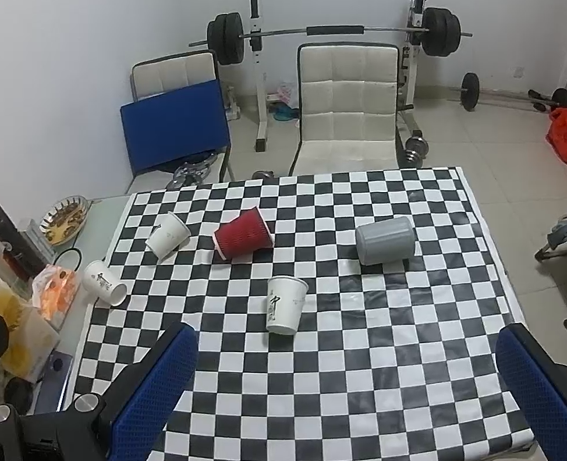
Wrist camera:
(1) What's the range from the camera to the point at (337, 151), in m? Just the number.
Solution: 1.48
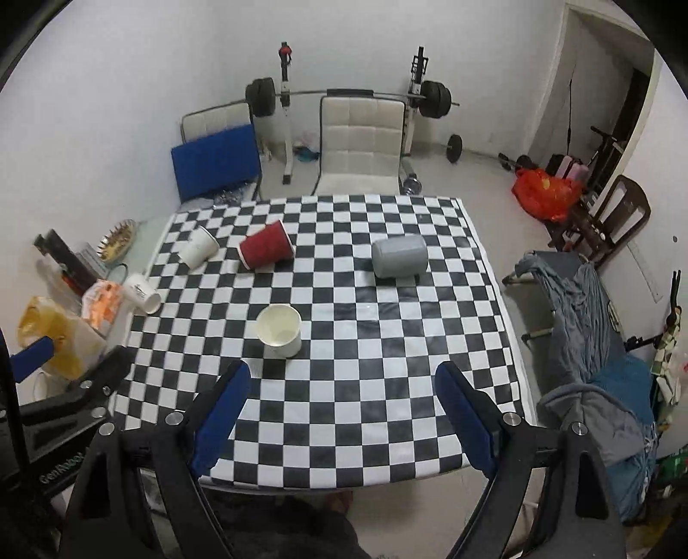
(2) What's the range from the camera to the point at (296, 470), in m? Just the number.
Solution: 0.37
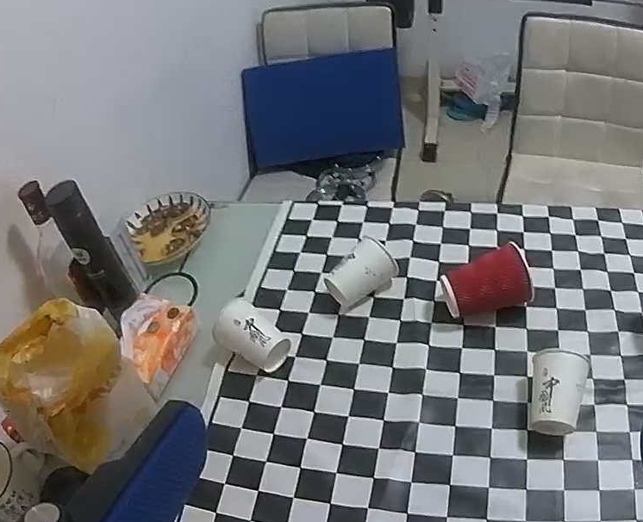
(3) What's the range from the camera to the point at (487, 230), in m? Just the number.
Solution: 0.84
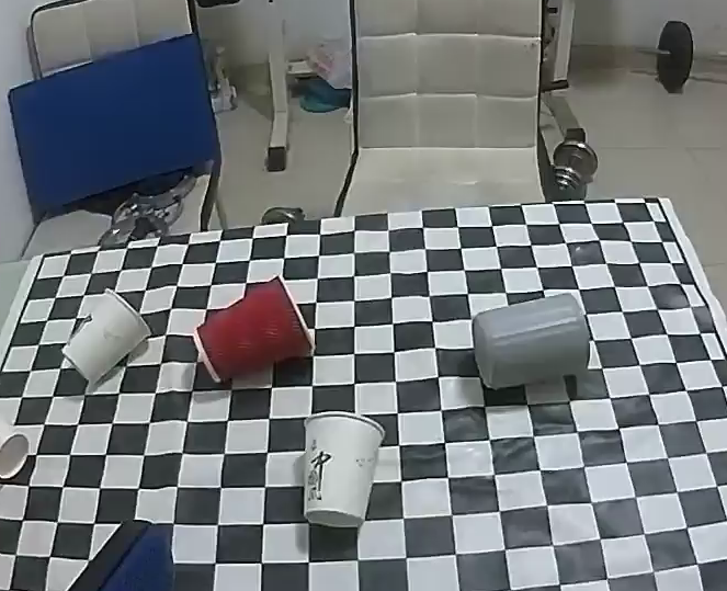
(4) What's the range from the camera to the point at (209, 65), in m? Just the number.
Solution: 2.47
